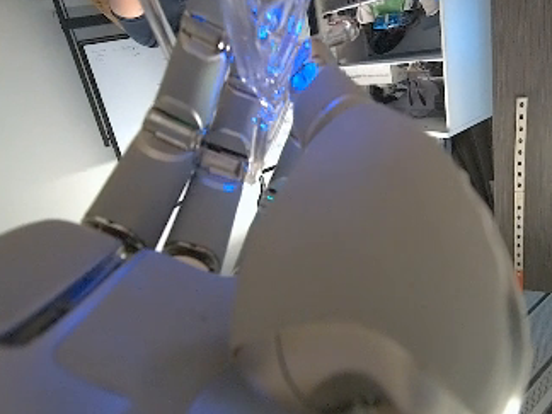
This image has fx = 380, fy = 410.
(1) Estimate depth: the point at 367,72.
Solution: 6.8 ft
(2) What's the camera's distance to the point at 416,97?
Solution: 6.5 ft
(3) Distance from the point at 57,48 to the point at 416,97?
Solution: 5.7 ft
